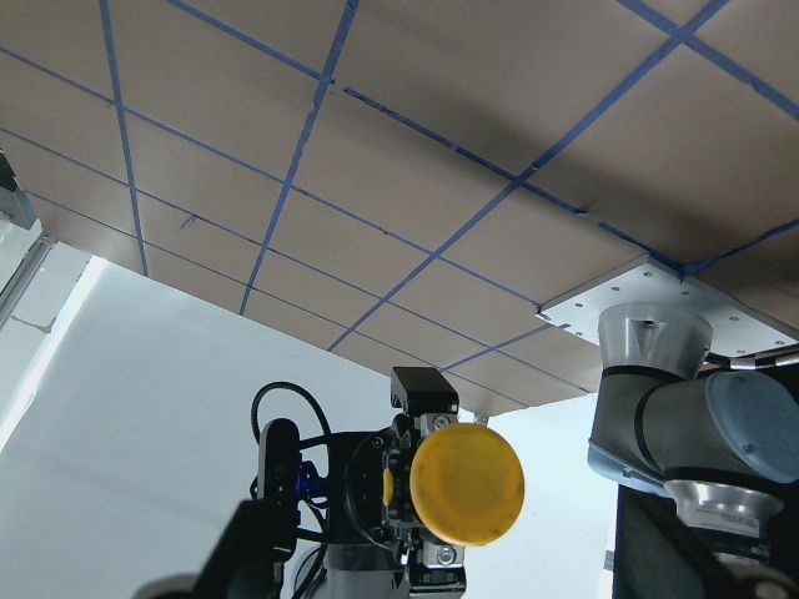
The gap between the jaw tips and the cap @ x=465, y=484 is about 71 mm.
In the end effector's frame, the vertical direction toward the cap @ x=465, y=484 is down.
